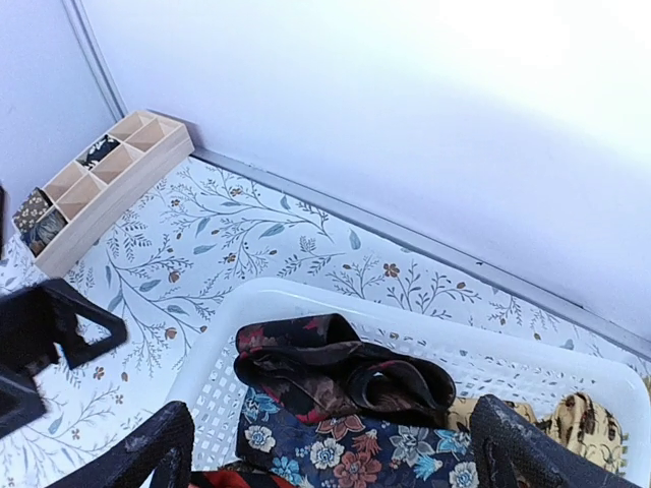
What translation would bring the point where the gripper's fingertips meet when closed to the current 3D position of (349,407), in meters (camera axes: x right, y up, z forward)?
(0.013, -0.051, 0.107)

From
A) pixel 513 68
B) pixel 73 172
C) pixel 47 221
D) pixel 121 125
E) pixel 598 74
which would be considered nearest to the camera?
pixel 598 74

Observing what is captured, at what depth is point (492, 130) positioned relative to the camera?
266 mm

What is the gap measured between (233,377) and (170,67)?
447 millimetres

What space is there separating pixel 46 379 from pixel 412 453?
421 mm

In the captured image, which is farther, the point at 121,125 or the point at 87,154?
the point at 121,125

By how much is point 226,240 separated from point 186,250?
0.05 m

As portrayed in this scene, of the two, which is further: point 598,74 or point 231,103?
point 231,103

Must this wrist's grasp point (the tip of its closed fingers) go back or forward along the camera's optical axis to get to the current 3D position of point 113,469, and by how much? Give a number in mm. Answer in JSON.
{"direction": "back", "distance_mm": 39}

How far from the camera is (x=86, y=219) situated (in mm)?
406

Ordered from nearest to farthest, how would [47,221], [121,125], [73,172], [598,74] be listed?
1. [598,74]
2. [47,221]
3. [73,172]
4. [121,125]

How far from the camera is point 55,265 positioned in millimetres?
382

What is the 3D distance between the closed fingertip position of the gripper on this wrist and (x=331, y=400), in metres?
0.10

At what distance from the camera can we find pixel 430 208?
1.249 ft

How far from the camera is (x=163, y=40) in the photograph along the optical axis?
40.1cm

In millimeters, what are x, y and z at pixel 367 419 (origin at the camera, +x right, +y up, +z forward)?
(29, -127, 226)

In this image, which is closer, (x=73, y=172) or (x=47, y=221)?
(x=47, y=221)

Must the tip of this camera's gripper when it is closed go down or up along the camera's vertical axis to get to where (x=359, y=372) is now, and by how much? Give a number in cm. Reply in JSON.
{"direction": "down", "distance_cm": 2.9}

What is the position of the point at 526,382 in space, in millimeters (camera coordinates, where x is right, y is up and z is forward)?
(153, -108, 221)

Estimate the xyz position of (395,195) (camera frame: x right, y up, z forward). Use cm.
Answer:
(8.0, 5.4, 39.9)

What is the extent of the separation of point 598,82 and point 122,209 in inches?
22.74

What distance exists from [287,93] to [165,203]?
9.45 inches

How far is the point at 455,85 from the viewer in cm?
25.7

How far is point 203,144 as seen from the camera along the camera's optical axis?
1.808ft

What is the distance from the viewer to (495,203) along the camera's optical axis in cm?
32.0

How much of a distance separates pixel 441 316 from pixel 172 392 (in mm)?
259

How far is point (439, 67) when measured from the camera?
252 millimetres
